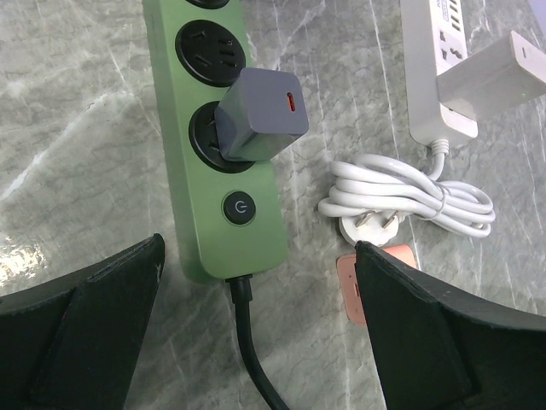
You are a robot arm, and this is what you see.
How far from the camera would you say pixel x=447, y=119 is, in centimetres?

26.0 centimetres

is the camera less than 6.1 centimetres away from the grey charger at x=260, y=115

no

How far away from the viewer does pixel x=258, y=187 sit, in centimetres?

16.4 centimetres

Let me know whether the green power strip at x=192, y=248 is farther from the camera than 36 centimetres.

no

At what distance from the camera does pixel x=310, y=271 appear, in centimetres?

20.3 centimetres

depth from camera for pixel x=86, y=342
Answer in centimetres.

8.9 centimetres

